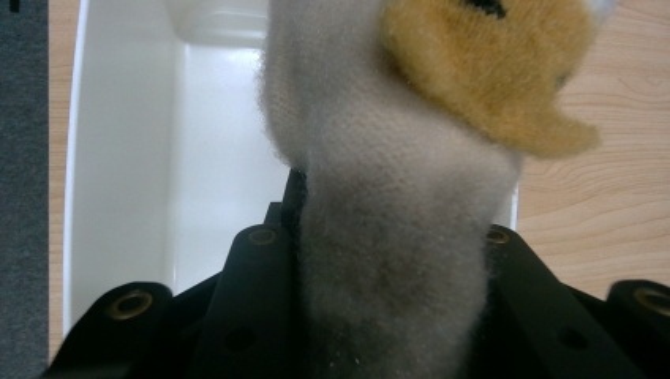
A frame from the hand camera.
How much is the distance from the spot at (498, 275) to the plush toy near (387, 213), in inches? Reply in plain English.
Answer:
The real-world distance between the spot at (498, 275) and the plush toy near (387, 213) is approximately 1.1 inches.
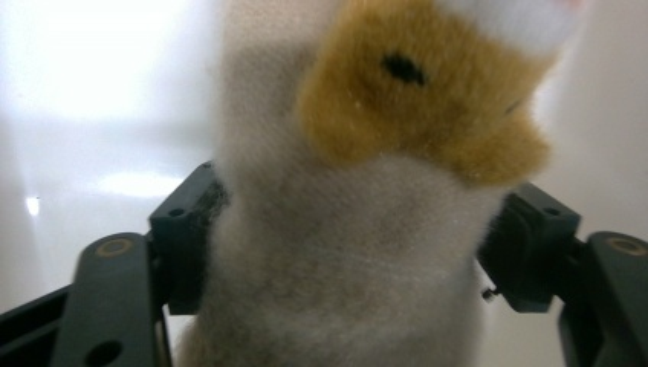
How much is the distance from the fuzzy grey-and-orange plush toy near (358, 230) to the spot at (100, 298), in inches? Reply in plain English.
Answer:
The real-world distance between the fuzzy grey-and-orange plush toy near (358, 230) and the spot at (100, 298) is approximately 1.8 inches.
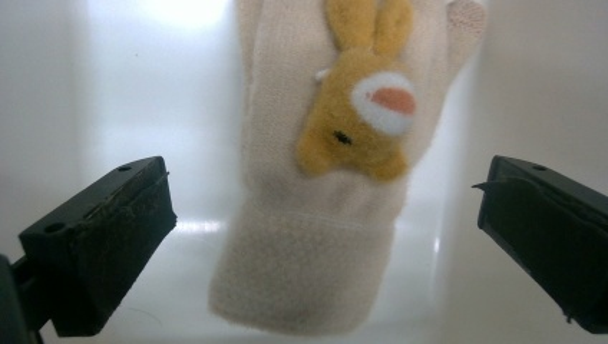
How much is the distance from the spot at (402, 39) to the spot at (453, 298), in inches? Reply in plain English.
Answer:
The real-world distance between the spot at (402, 39) and the spot at (453, 298) is approximately 5.9 inches.
